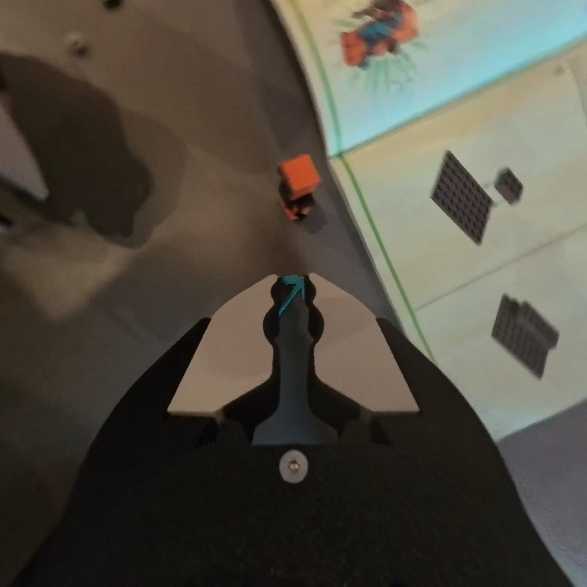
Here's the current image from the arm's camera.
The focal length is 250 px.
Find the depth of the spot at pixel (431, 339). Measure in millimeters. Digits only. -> 149
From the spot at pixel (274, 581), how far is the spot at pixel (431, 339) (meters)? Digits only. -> 0.142
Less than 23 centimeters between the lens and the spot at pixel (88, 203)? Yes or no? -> yes
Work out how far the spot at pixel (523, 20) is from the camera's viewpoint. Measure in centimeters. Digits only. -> 12.3
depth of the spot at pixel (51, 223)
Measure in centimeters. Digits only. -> 14.2
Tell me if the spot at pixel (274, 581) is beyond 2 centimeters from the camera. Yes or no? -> yes
